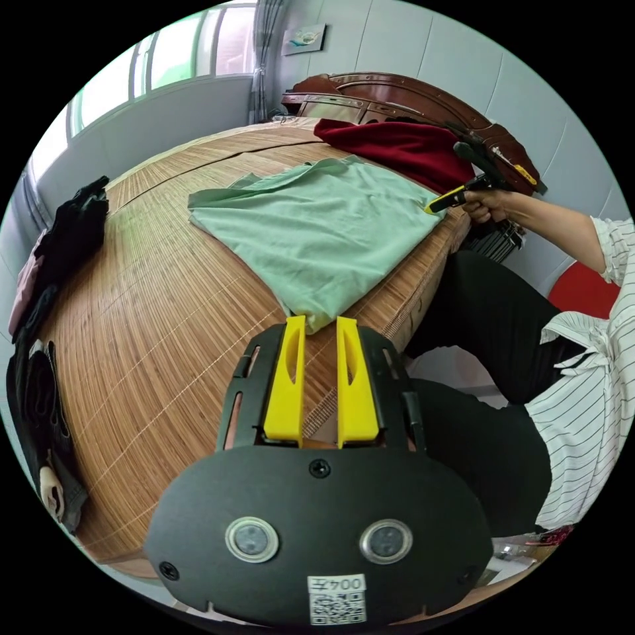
(1) How far away does pixel 393,194 sit from the point where this was shot?
Solution: 45.0 cm.
(2) Between pixel 393,194 and pixel 200,292, what's the distance?
Solution: 55.9 cm.
(3) Depth estimate for pixel 254,171, please.
Solution: 45.4 cm.
(4) Q: distance between pixel 378,389 and pixel 254,171?
Solution: 67.7 cm.
(5) Is pixel 200,292 located more distant from the camera compared to pixel 339,454? (Y/N)
Solution: Y.
(6) For pixel 157,286 and pixel 276,413, which is farther from the camera?
Solution: Pixel 157,286.
